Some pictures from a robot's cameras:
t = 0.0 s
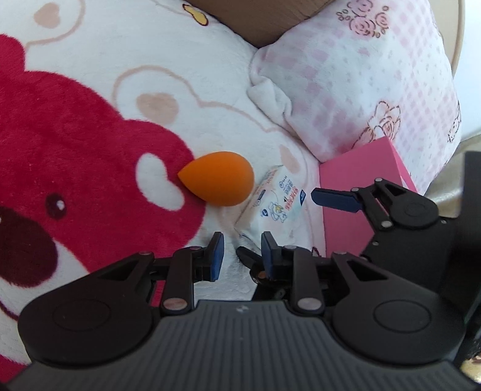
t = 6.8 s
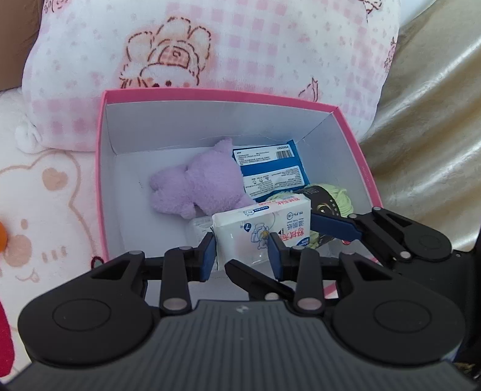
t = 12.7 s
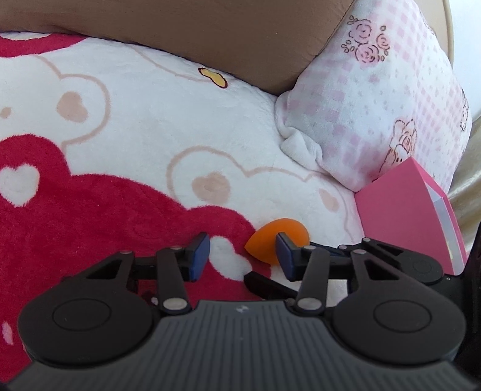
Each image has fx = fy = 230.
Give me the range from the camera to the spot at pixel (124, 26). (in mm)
177 mm.

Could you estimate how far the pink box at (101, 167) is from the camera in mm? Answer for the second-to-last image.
138 mm.

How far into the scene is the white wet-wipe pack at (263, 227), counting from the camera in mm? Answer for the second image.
157 mm.

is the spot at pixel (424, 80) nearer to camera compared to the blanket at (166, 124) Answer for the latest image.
No.

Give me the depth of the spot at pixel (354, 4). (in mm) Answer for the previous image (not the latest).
226 mm.

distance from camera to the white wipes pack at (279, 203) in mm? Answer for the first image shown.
200 mm.

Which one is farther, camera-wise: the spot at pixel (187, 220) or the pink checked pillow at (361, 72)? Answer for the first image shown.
The pink checked pillow at (361, 72).

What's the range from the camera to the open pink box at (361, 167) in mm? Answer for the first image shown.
254 mm.

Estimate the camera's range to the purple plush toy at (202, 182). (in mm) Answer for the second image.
233 mm.

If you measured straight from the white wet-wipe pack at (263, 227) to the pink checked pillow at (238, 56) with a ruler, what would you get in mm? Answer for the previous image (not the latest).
204 mm.

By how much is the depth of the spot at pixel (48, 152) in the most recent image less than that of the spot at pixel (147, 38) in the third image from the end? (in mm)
36 mm.

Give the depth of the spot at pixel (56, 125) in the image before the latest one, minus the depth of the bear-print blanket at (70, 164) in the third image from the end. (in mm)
77 mm.

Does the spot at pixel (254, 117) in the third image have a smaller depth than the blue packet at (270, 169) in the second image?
Yes.

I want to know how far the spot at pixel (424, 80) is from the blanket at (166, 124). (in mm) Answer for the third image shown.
422 mm.

